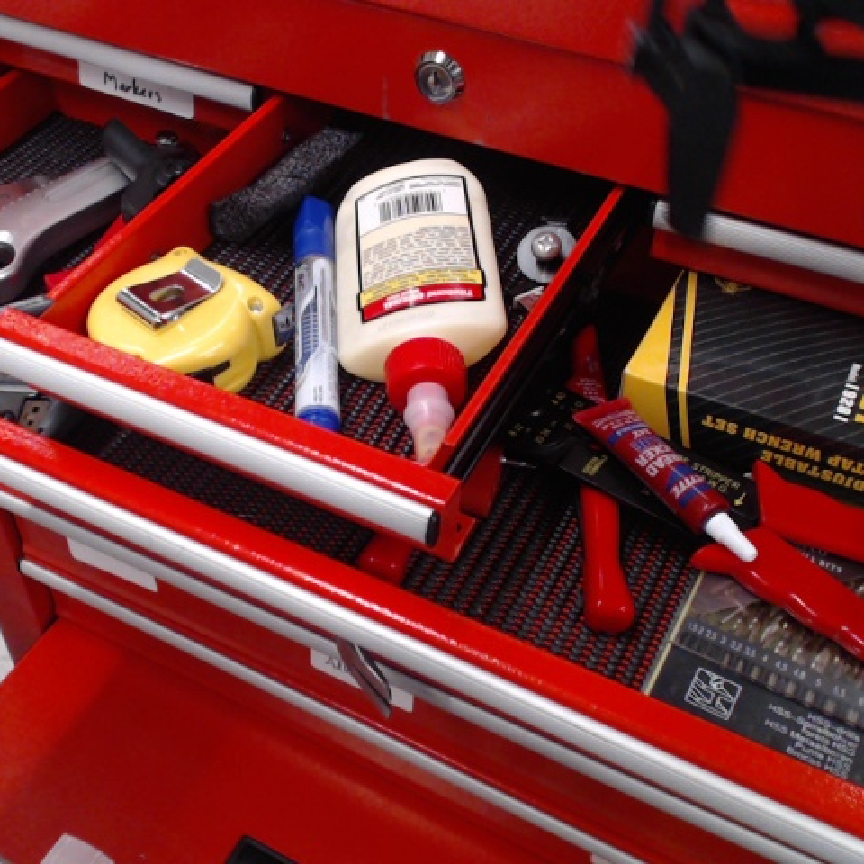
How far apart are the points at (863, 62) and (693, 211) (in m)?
0.05
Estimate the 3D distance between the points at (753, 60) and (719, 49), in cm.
1.1
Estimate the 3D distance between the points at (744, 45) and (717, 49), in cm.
1.4
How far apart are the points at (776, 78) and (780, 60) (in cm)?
0.4
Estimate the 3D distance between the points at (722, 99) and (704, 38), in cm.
1.4
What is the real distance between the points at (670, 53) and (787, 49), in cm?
2.8
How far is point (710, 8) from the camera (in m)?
0.26
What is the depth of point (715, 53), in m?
0.25
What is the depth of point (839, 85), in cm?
25.3
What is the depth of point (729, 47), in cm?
25.7
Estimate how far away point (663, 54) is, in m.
0.26
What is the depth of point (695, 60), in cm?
24.8
